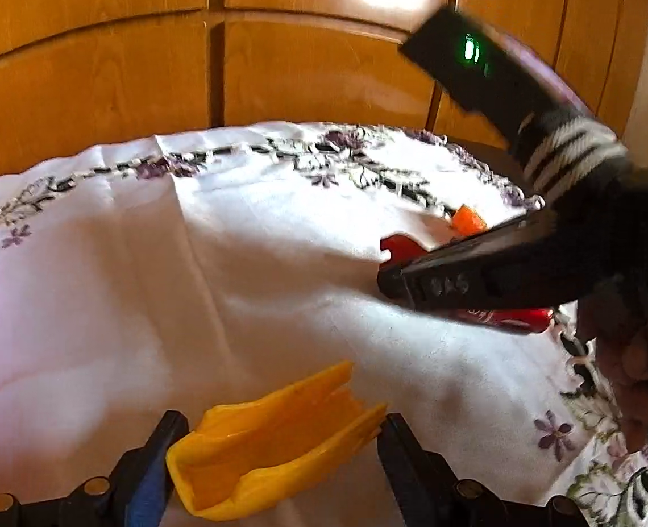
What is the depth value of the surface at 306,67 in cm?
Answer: 45.5
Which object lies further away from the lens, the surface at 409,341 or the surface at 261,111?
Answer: surface at 261,111
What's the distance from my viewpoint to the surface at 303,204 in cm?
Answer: 27.0
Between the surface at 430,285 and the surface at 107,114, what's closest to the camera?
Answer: surface at 430,285
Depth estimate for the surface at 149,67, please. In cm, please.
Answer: 35.8
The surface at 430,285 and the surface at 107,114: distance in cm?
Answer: 45.0
